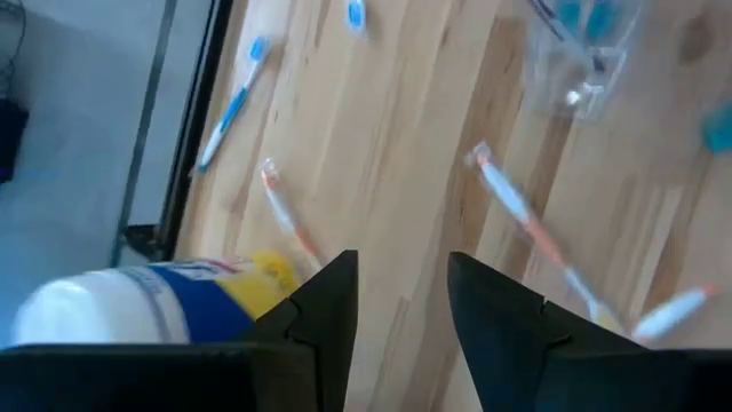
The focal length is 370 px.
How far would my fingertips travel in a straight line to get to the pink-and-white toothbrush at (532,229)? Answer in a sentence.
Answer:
Distance from the claw tips to the pink-and-white toothbrush at (532,229) is estimated at 0.253 meters.
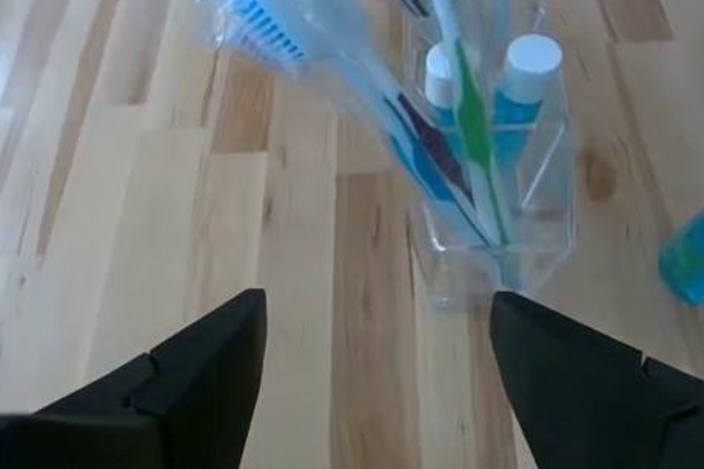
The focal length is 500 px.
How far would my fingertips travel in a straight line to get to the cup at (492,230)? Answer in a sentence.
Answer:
Distance from the claw tips to the cup at (492,230) is estimated at 0.128 meters.
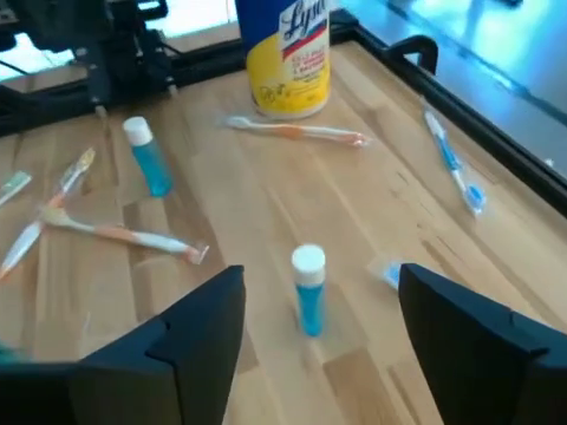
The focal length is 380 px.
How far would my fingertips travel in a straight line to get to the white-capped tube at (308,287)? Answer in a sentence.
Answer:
Distance from the claw tips to the white-capped tube at (308,287) is estimated at 0.154 meters.
